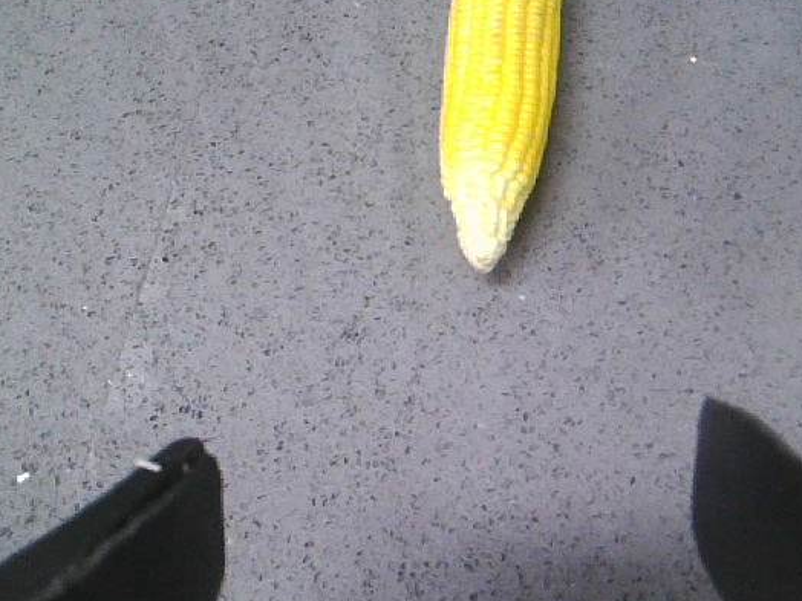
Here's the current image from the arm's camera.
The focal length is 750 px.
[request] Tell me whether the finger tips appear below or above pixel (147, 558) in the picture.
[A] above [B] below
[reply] [A] above
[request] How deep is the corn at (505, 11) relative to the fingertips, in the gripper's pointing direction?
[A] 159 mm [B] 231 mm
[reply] [B] 231 mm
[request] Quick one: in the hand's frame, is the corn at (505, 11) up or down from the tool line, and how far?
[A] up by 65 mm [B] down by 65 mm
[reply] [A] up by 65 mm
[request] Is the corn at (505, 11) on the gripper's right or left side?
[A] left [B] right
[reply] [B] right
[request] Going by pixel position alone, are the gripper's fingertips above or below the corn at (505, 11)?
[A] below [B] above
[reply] [A] below
